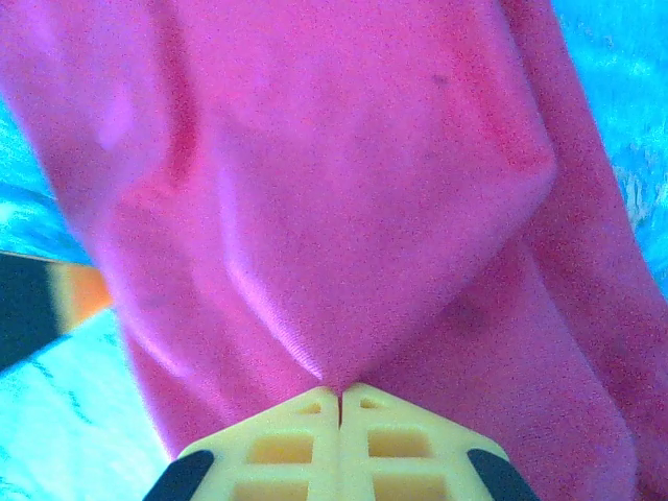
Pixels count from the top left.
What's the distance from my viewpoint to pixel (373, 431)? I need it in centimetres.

7.1 cm.

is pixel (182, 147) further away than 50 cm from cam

No.

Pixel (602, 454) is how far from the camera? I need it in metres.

0.142 m.

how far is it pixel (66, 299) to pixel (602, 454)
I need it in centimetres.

23.1 cm.

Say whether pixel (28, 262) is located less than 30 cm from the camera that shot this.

Yes.

